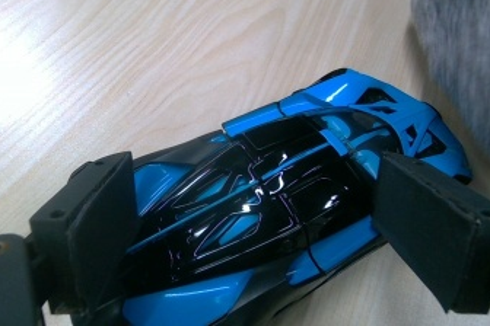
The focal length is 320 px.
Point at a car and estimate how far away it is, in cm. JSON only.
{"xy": [255, 192], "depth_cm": 9.7}
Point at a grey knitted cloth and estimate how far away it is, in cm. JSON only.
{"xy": [473, 10], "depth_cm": 13.0}
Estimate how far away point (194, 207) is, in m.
0.097
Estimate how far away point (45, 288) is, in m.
0.061
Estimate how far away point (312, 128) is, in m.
0.112
